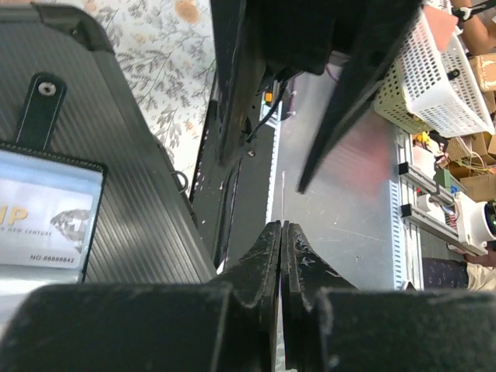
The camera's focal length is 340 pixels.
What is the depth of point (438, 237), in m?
0.882
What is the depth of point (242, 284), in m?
0.079
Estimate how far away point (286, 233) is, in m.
0.125
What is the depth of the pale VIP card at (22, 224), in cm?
22.7
